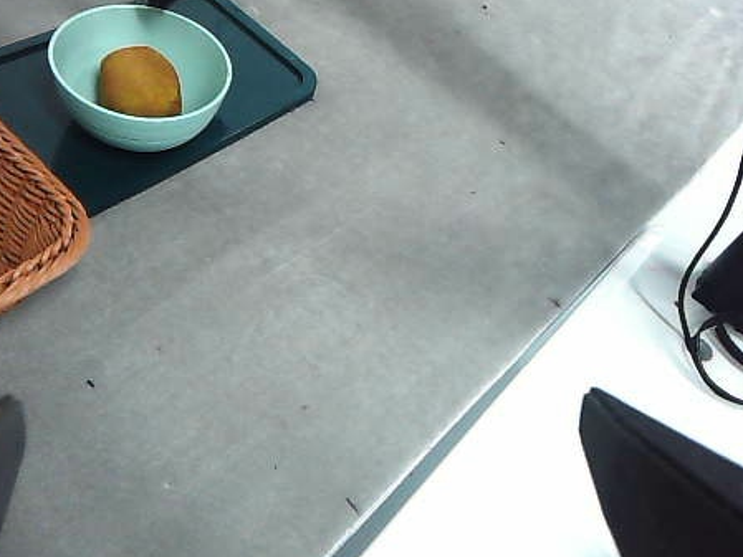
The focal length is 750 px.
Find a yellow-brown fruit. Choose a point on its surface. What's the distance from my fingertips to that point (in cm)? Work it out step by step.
Where the fingertips would meet: at (312, 413), depth: about 12.3 cm
Yellow-brown fruit: at (141, 81), depth: about 51.2 cm
Forward = object depth - fingertip depth = 51.2 - 12.3 = 38.9 cm
Right of the fingertips: about -11.3 cm
Down from the fingertips: about -13.3 cm
Straight-line distance = sqrt(forward^2 + right^2 + down^2) = sqrt(38.9^2 + (-11.3)^2 + (-13.3)^2) = 42.6 cm
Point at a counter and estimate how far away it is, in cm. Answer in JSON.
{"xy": [459, 164], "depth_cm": 60.3}
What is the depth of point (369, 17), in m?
0.71
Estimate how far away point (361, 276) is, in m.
0.51
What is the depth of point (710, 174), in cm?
67.0
